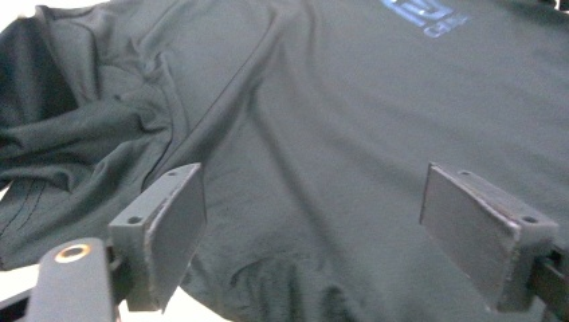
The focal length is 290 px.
The spot at pixel [473, 191] — depth in inches? -> 3.0
Could you estimate how far the rumpled sleeve near [66, 134] is from the camera in inches? -> 6.7
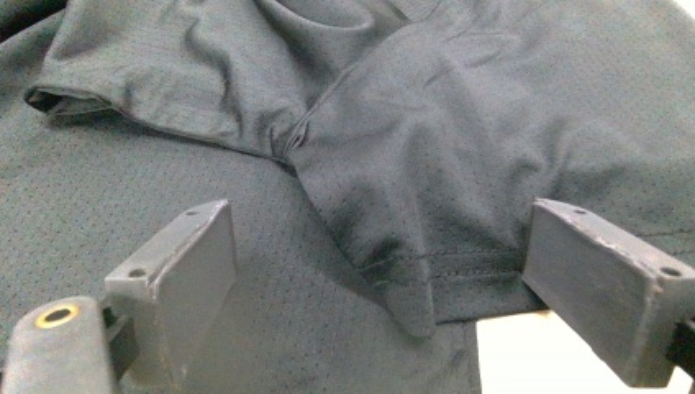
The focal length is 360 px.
The spot at pixel [438, 247] — depth in inches? -> 3.4
Could you estimate how far the spot at pixel [36, 225] is from the camera in inches? -> 3.5
